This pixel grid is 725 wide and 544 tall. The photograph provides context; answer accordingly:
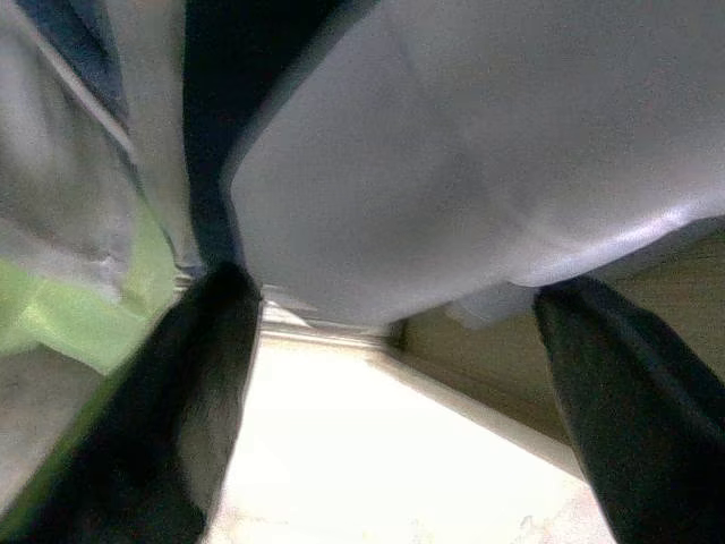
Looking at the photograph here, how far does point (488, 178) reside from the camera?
0.250 feet

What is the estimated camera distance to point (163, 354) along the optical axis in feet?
0.206

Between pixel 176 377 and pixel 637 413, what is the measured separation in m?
0.065

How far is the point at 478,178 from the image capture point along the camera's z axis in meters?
0.077

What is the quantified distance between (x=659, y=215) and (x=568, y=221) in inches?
0.52

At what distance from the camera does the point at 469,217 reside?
8.0 centimetres

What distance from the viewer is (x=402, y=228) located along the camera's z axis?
0.086 meters

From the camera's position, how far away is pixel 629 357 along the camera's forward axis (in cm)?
6.8

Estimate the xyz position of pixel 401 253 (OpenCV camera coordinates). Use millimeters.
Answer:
(8, -3, 91)

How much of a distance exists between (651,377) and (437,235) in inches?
1.57

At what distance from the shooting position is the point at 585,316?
0.077 meters

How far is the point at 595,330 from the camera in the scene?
2.93 inches

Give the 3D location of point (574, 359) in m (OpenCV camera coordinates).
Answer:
(0.037, 0.016, 0.080)

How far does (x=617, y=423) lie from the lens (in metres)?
0.071

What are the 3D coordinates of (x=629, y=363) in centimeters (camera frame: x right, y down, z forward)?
(4.0, 1.4, 6.8)

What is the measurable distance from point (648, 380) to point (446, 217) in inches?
1.55

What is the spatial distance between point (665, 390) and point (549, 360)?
27 mm
